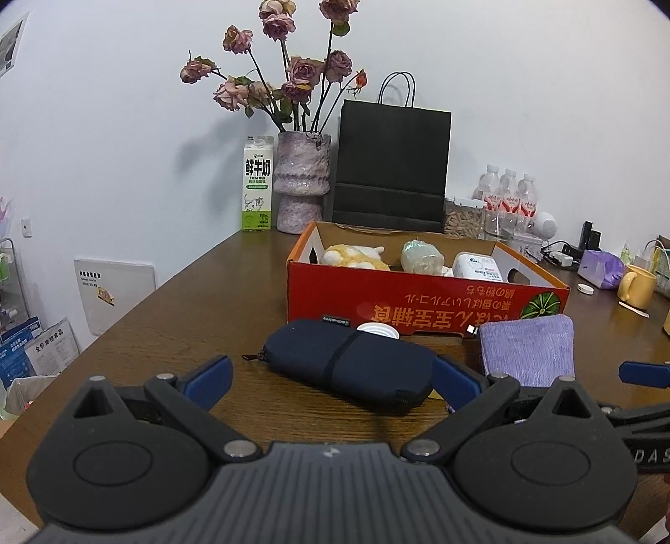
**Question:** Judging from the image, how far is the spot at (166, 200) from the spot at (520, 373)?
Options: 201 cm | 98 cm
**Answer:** 98 cm

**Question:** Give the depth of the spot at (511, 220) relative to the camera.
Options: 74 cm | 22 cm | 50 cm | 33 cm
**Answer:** 74 cm

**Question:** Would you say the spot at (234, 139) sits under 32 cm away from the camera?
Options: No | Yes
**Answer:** No

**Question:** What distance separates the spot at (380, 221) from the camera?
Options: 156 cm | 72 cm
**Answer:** 72 cm

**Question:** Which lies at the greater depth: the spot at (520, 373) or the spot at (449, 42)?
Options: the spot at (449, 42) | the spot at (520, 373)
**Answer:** the spot at (449, 42)

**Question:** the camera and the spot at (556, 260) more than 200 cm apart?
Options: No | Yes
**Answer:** No

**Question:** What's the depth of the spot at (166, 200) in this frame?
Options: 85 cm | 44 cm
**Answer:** 85 cm

